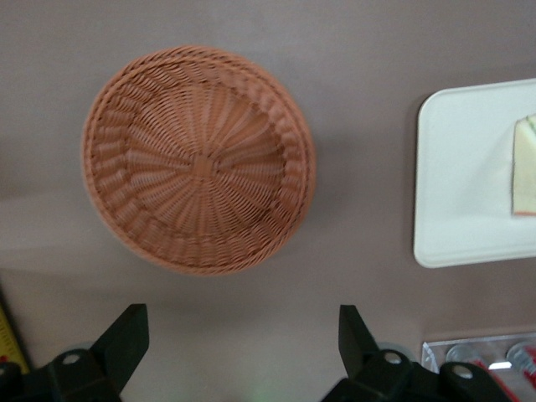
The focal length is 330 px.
1. I'm the arm. In my wrist camera, how far is the basket located at x=200, y=160 above or below where I'm pointing? Reply in plain English.
66 mm up in the wrist view.
2. Quick one: fingertip distance to the tray located at x=461, y=185? Reply in plain English.
Something like 432 mm.
3. Camera-to-basket located at x=200, y=160 range? Reply in plain English.
It's 444 mm away.
4. How far do I need to slide sideways to line up with the basket located at x=200, y=160? Reply in plain English.
For the basket located at x=200, y=160: 81 mm to the left.
